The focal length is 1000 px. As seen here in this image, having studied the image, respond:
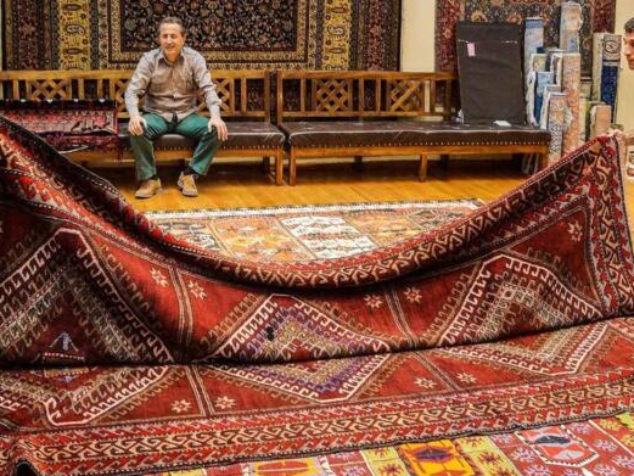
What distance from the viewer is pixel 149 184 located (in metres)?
6.74

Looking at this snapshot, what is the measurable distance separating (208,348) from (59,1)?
452 cm

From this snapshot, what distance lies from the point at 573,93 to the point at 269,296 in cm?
485

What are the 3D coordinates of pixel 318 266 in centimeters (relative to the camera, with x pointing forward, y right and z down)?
(377, 1, 11)

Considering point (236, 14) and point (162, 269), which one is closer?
point (162, 269)

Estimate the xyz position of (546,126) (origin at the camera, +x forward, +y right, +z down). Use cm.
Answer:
(764, 177, -86)

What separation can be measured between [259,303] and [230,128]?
12.4ft

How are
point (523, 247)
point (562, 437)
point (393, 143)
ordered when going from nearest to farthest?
point (562, 437) < point (523, 247) < point (393, 143)

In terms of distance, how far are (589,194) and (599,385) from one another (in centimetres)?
93

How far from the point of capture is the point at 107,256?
131 inches

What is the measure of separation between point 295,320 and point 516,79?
4976 millimetres

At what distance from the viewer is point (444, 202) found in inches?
266

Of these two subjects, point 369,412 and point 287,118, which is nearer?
point 369,412

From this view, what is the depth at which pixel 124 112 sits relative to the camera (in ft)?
24.0

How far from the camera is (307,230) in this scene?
19.1 ft

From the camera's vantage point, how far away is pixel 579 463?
2.95 m

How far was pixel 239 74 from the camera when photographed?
753cm

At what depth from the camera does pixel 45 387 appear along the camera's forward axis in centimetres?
314

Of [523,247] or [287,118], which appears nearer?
[523,247]

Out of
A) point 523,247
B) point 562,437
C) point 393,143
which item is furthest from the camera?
point 393,143

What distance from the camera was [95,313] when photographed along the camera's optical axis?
333 cm

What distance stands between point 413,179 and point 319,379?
445 cm

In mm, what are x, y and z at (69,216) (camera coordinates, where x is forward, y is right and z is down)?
(3302, -812, -72)
